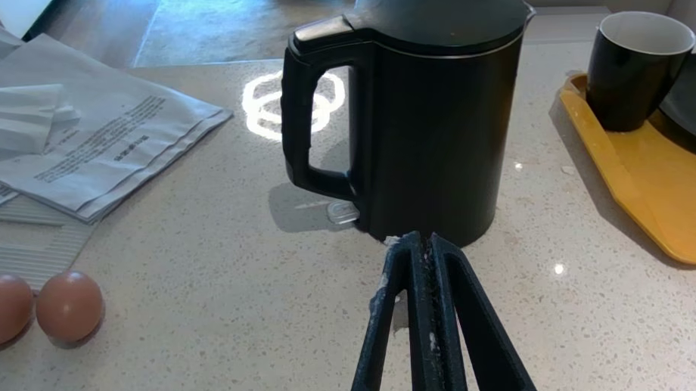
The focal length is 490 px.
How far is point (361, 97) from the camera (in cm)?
34.8
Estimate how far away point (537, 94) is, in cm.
59.7
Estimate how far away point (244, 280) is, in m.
0.41
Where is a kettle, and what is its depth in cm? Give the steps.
Position in the image: (431, 109)
Endpoints: (281, 105), (508, 122)
Size in the image = sqrt((508 - 281)**2 + (122 - 105)**2) = 228 px
Physical size ~ 16.7 cm
Depth = focal length * physical size / size in the image = 490 * 16.7 / 228 = 35.9 cm
